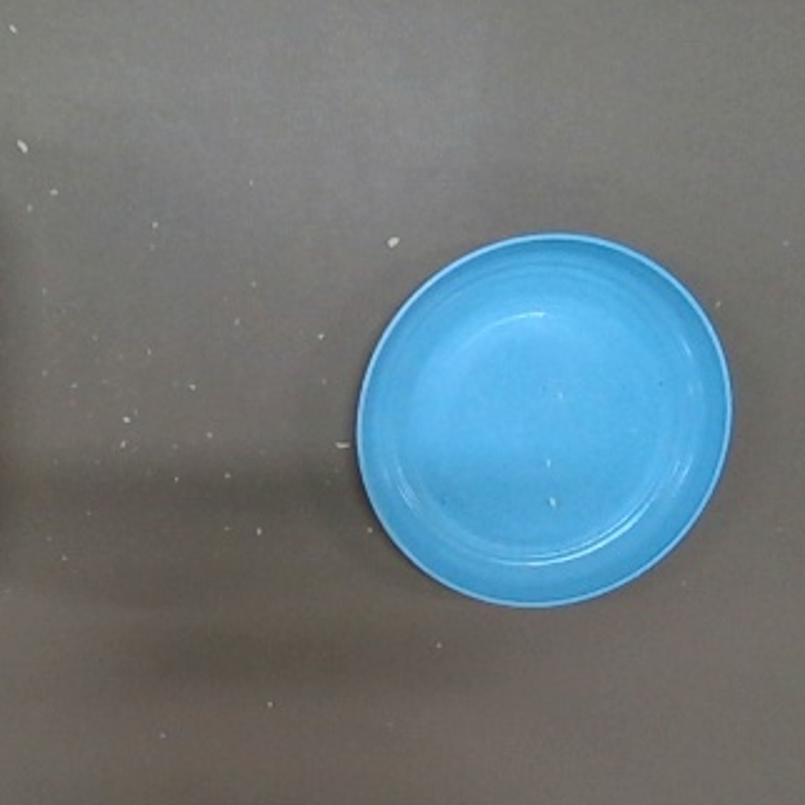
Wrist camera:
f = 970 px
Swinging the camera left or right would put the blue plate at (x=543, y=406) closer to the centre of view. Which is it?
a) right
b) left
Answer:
a) right
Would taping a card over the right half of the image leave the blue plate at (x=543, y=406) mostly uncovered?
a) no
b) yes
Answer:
a) no
